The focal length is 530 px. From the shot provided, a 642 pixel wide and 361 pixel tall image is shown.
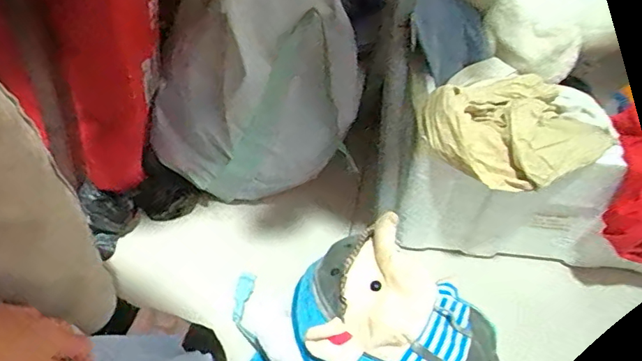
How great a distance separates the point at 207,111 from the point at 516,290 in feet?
1.896

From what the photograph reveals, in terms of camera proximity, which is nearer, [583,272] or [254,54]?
[254,54]

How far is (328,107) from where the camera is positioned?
772mm

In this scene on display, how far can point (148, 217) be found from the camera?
84.0 centimetres

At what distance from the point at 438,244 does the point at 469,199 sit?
10.8 cm

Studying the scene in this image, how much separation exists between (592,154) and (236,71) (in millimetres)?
479

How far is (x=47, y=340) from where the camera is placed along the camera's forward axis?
1.326ft

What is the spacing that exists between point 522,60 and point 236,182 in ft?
1.649

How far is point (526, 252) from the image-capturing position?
0.842 meters

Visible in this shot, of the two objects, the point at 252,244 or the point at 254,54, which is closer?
the point at 254,54

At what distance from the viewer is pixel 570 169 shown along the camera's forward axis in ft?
2.237

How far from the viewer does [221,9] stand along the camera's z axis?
2.301ft

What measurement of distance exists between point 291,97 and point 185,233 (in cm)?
28.5

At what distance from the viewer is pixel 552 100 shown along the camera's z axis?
2.494 feet

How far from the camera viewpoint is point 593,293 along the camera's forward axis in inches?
32.26

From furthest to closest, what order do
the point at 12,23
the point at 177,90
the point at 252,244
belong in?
the point at 252,244 → the point at 177,90 → the point at 12,23

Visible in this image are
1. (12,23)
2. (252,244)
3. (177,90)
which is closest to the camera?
(12,23)

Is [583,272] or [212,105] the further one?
[583,272]

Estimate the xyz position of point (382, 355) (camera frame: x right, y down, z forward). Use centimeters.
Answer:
(6.7, 19.1, 57.3)

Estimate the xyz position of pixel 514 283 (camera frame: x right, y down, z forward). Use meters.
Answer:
(0.321, 0.172, 0.871)

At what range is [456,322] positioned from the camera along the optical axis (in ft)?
2.064

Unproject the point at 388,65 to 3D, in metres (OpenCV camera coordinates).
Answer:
(0.096, -0.163, 0.746)

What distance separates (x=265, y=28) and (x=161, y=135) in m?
0.240
